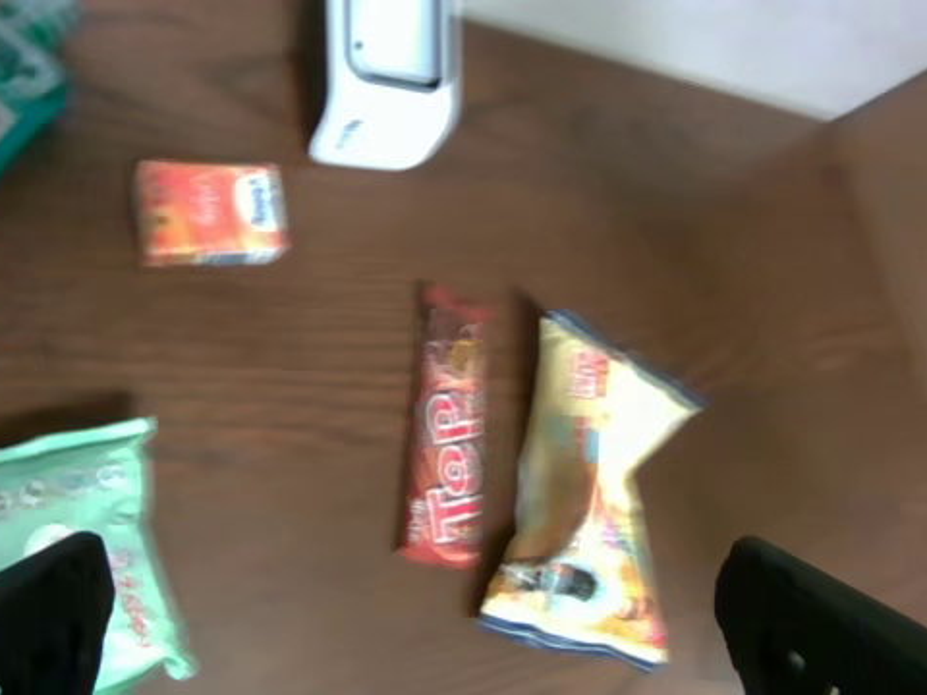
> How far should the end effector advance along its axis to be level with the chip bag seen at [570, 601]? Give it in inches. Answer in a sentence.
The approach depth from the fingertips to the chip bag seen at [570, 601] is about 8.3 in.
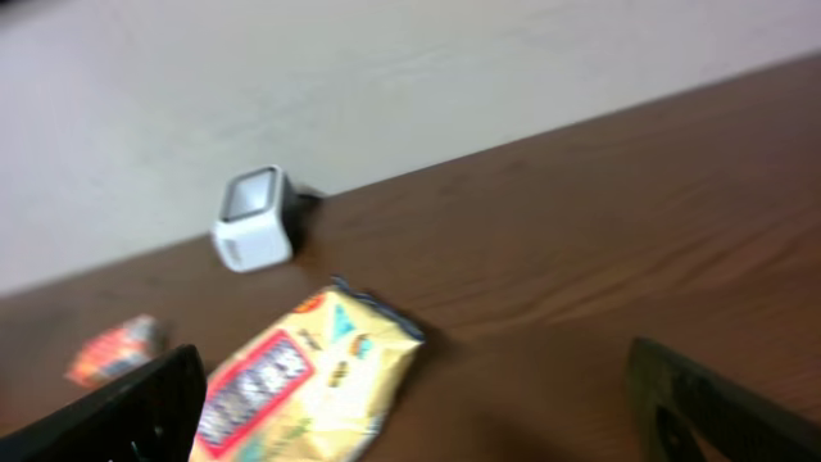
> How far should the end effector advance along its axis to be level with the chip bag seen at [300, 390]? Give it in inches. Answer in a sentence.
The approach depth from the fingertips to the chip bag seen at [300, 390] is about 5.4 in.
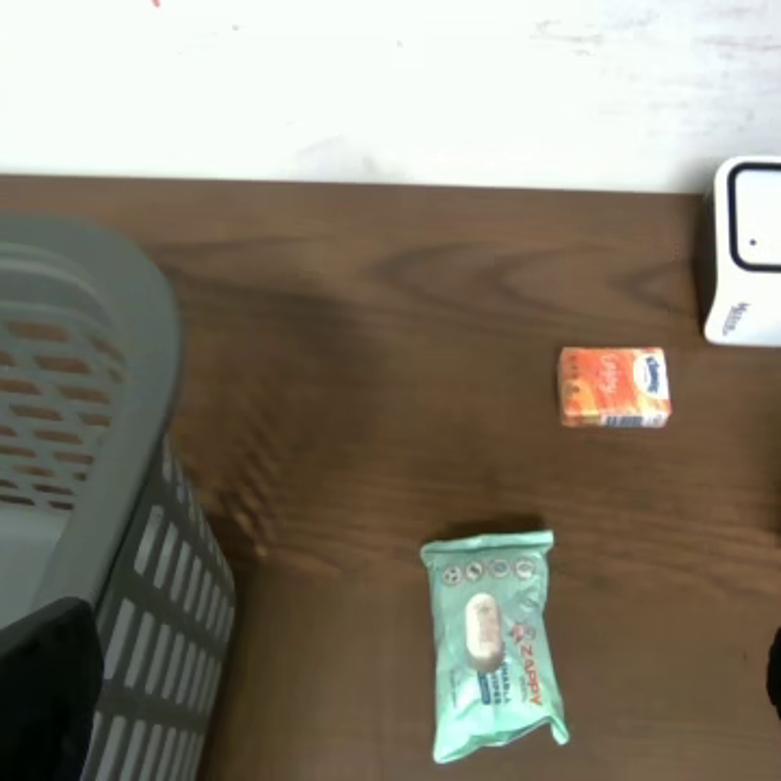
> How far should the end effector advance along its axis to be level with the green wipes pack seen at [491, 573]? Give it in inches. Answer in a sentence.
The approach depth from the fingertips to the green wipes pack seen at [491, 573] is about 10.5 in.
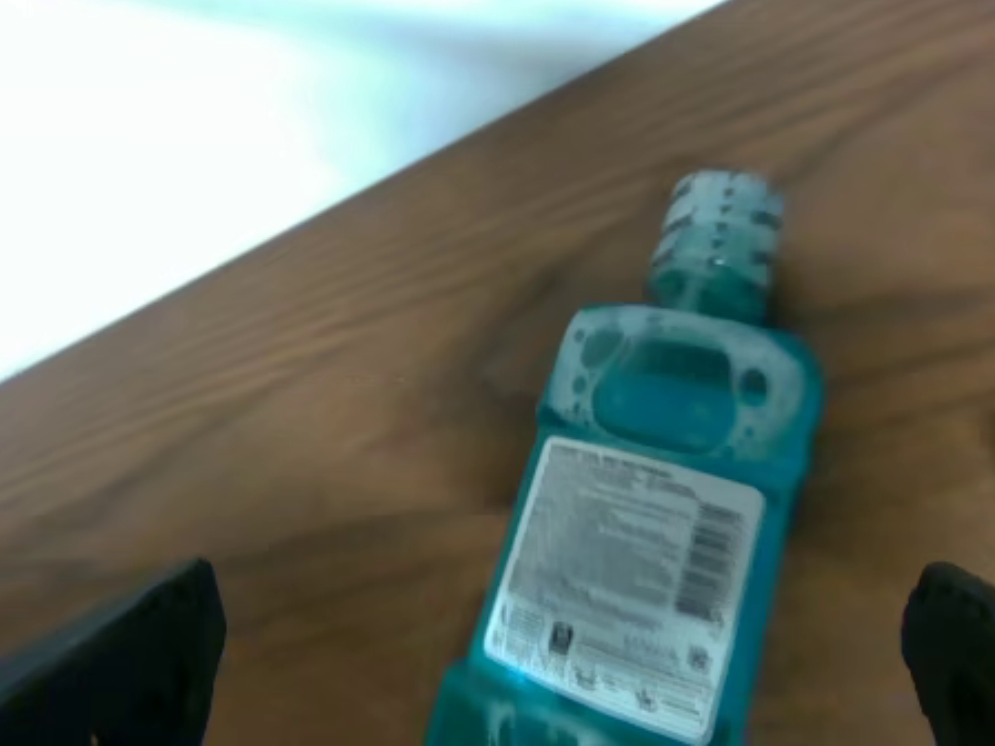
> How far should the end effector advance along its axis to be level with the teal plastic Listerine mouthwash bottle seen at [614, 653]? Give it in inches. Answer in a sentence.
The approach depth from the fingertips to the teal plastic Listerine mouthwash bottle seen at [614, 653] is about 1.8 in.
